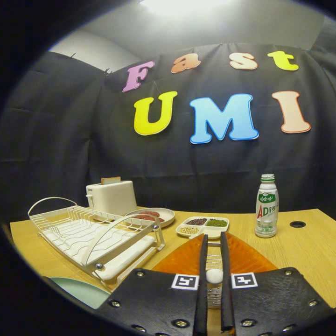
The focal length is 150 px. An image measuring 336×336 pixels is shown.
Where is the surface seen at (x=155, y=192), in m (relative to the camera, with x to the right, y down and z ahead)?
(-0.068, 0.149, 0.822)

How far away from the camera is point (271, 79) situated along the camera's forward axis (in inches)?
21.32

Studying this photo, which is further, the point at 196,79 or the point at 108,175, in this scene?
the point at 108,175

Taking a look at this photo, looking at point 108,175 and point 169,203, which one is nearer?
point 169,203

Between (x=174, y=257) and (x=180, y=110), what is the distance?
31.08 inches

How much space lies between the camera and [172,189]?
77.9cm

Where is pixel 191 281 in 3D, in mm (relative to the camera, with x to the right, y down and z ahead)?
(6, 68, 59)

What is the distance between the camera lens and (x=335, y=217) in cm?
35.8

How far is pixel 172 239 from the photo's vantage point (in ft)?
1.285

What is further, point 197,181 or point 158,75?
point 158,75

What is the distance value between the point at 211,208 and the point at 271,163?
376 millimetres

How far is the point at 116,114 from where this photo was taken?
968 mm

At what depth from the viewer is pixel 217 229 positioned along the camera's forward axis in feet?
1.276

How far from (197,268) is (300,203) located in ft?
2.327

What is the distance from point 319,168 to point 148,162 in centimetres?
87.6

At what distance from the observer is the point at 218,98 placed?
0.670 m

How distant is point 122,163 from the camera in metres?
0.923
